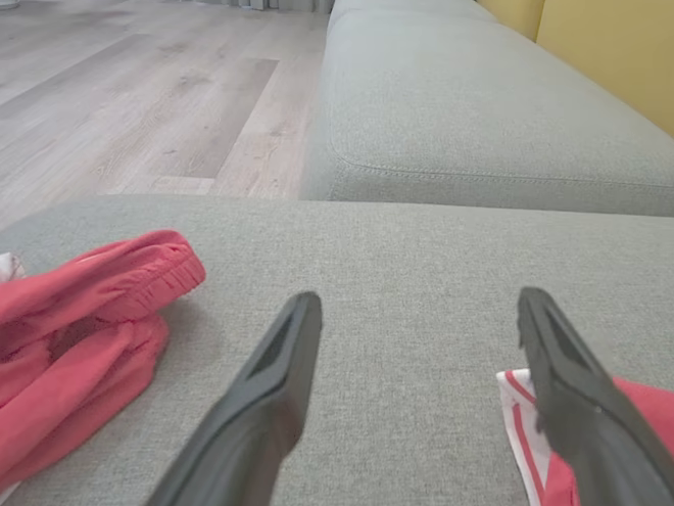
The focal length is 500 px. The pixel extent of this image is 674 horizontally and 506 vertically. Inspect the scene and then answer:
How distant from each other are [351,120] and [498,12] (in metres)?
1.473

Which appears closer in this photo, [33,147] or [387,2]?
[33,147]

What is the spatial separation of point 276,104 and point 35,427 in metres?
1.712

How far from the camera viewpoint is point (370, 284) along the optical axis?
1.042ft

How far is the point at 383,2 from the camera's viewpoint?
159.2cm

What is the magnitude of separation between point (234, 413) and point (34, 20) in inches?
127.08

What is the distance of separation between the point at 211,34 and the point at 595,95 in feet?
7.649

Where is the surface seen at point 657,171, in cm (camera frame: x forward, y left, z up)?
(59.6, -41.8, 10.8)

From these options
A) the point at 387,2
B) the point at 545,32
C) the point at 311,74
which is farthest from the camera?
the point at 311,74

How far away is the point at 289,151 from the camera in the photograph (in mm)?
1471

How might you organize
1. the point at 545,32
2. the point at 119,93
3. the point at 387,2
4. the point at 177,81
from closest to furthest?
1. the point at 545,32
2. the point at 387,2
3. the point at 119,93
4. the point at 177,81

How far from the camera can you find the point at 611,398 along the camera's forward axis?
0.228 ft

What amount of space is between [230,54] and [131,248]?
232.5 centimetres

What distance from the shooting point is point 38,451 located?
0.701ft

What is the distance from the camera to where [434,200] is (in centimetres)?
58.6

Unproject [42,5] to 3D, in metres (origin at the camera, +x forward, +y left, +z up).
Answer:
(3.073, 1.657, 1.405)

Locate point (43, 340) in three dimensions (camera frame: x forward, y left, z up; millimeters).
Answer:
(232, 125, -38)

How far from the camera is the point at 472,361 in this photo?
0.846ft

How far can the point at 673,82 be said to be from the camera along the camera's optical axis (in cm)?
77.7

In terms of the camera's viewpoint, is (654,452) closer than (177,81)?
Yes

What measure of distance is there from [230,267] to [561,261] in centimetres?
23.0

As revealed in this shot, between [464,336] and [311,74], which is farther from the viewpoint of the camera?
[311,74]

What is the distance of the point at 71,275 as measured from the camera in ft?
0.756
